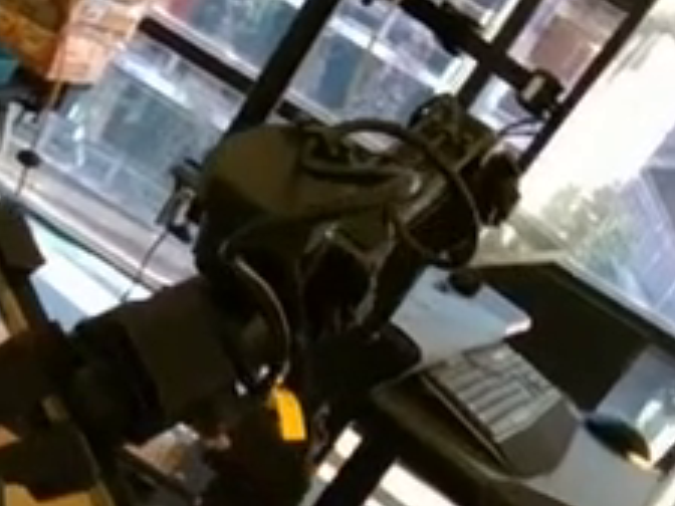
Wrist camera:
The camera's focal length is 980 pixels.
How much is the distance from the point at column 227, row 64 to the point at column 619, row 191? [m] About 1.5 meters
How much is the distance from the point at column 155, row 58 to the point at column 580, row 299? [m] About 1.7 meters
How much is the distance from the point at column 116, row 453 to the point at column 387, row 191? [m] About 0.2 meters
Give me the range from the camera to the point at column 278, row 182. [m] About 0.4 meters
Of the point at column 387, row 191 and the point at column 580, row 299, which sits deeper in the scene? The point at column 580, row 299
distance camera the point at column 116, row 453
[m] About 0.4 meters
